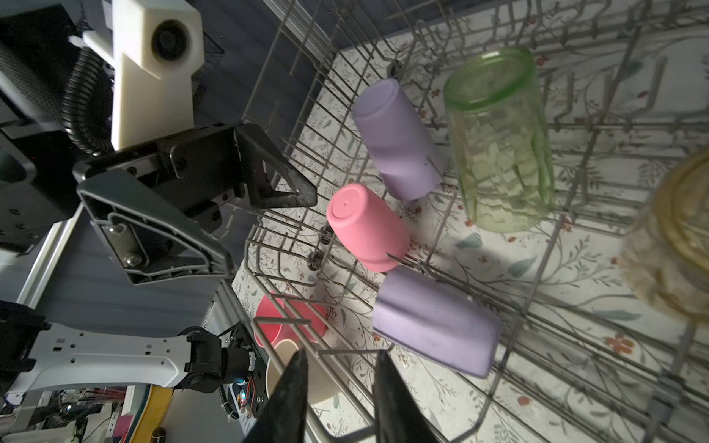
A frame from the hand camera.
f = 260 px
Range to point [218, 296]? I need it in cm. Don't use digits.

seventy-five centimetres

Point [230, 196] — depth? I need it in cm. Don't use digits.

twenty-one centimetres

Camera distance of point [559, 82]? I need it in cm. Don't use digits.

thirty-two centimetres

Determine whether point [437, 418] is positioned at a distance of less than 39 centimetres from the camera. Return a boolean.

true

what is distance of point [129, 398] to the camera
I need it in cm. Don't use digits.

seventy-four centimetres

